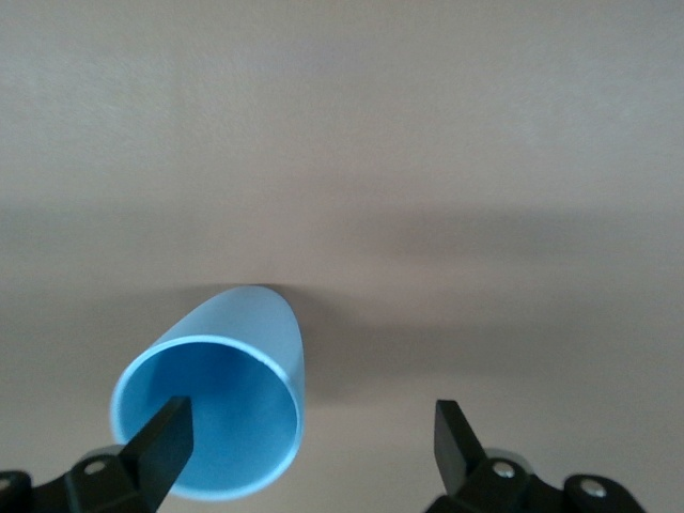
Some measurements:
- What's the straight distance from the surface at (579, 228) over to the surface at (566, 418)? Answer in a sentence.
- The straight-line distance between the surface at (579, 228) and the surface at (566, 418) is 13.7cm.
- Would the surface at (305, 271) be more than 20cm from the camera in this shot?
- Yes.
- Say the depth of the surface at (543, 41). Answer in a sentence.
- Along the camera's viewing axis, the surface at (543, 41) is 23.1cm out.
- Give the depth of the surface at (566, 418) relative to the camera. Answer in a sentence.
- Measured from the camera, the surface at (566, 418) is 29.1cm away.
